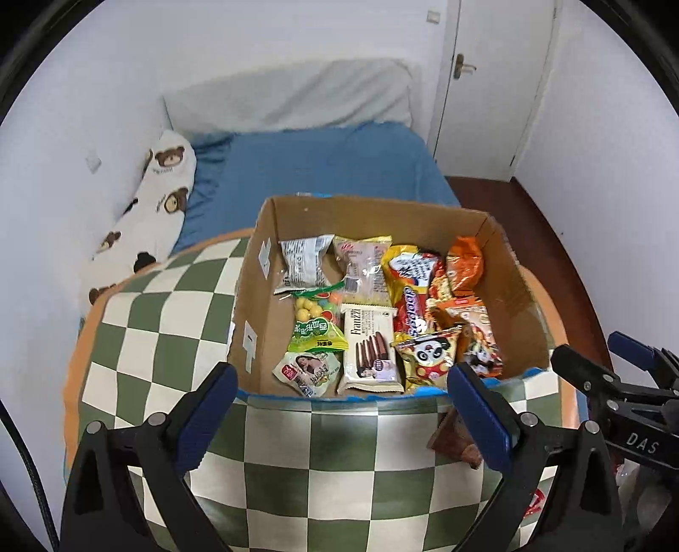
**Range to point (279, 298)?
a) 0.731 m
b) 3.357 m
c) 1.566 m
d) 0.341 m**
d

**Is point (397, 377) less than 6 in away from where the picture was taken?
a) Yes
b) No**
b

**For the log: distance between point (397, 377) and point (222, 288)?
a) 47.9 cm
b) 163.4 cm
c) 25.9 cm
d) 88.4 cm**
c

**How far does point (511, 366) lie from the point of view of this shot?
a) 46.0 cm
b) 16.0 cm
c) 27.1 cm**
c

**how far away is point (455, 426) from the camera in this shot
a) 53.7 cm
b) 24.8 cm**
b

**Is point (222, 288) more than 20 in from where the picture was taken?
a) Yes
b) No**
b

